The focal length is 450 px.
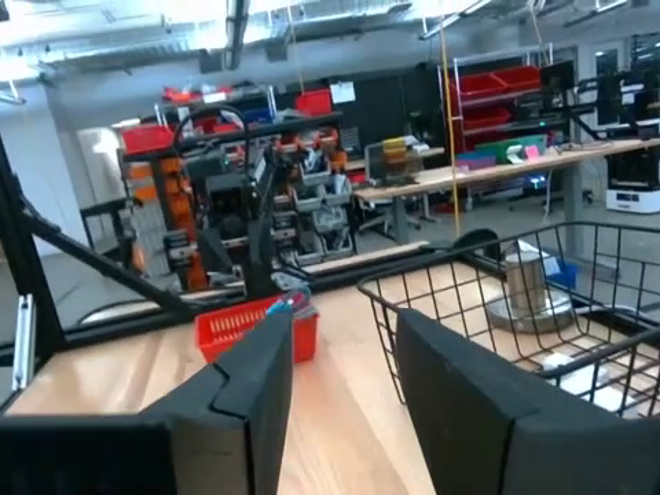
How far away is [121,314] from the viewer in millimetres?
767

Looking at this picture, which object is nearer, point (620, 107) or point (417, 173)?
point (417, 173)

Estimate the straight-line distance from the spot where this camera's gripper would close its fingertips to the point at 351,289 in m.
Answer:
0.654

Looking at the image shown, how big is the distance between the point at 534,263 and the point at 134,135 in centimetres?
235.6

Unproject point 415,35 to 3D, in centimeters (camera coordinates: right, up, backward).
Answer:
(83.6, 208.3, -444.6)

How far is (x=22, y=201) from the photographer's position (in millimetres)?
638

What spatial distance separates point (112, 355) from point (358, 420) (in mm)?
422

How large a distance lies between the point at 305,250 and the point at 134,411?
177.1cm

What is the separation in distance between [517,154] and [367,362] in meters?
2.387

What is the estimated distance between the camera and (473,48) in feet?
14.858

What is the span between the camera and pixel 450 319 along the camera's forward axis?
599 mm

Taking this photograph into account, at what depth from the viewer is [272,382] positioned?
7.3 centimetres

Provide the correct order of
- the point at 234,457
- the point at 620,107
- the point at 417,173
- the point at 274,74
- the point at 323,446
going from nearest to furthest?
the point at 234,457 → the point at 323,446 → the point at 417,173 → the point at 620,107 → the point at 274,74

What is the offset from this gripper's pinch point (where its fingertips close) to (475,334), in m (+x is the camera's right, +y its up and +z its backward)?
(0.169, -0.085, -0.436)

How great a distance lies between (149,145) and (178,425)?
8.679ft

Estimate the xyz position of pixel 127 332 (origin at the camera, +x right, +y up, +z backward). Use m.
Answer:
(-0.331, -0.138, -0.708)

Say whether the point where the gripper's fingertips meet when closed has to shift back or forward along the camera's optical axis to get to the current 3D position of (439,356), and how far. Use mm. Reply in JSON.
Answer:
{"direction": "back", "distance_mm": 29}

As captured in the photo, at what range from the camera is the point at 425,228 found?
12.488 ft

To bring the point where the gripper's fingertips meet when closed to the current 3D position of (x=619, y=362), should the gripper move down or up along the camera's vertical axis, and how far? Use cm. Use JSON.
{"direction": "down", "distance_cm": 9.4}

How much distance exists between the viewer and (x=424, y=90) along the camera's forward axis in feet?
13.111

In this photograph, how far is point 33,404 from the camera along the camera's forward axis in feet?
1.773

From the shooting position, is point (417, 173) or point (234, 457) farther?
point (417, 173)

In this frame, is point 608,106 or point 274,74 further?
point 274,74

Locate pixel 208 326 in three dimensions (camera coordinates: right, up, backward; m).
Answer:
(-0.163, -0.106, -0.589)

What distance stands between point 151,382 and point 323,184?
1700 millimetres

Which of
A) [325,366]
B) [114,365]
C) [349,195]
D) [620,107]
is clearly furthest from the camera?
[620,107]

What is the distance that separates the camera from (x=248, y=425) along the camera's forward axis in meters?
0.057
